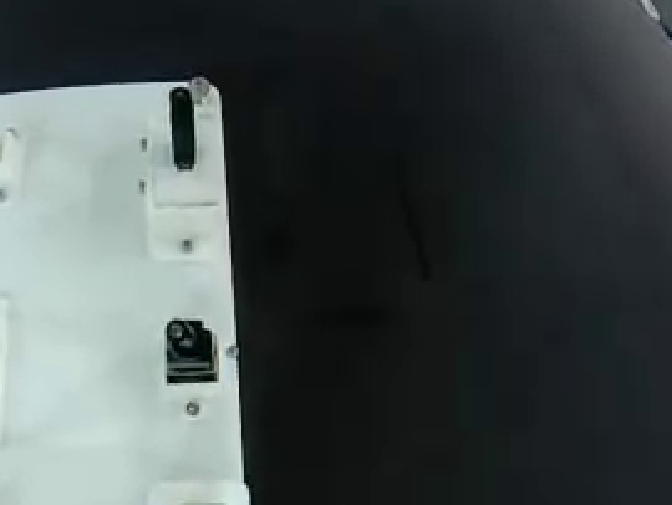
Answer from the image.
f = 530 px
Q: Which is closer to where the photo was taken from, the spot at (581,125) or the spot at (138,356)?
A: The spot at (138,356).
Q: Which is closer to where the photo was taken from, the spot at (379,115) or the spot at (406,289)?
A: The spot at (406,289).
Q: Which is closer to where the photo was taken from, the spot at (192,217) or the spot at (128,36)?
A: The spot at (192,217).
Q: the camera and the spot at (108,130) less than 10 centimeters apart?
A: No.
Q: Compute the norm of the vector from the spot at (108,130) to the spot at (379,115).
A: 13 centimeters.
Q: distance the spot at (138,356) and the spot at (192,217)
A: 5 centimeters.
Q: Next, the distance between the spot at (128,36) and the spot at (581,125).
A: 27 centimeters.
